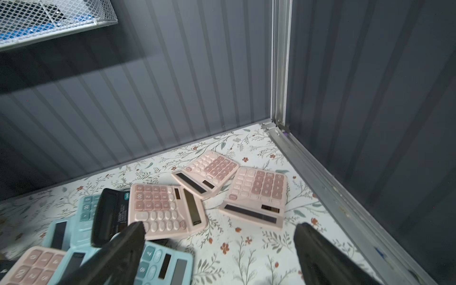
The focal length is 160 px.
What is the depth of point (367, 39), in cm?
24.6
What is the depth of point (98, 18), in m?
0.263
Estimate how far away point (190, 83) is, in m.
0.459
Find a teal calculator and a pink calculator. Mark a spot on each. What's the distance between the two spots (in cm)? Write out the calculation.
Teal calculator: pixel (59, 233), depth ≈ 35.6 cm
Pink calculator: pixel (255, 200), depth ≈ 34.5 cm
Gap in the image plane ≈ 44.0 cm
Depth gap = 35.6 − 34.5 = 1.1 cm
Total distance = √(gap in the image plane² + depth gap²) = √(44.0² + 1.1²) = 44.0 cm
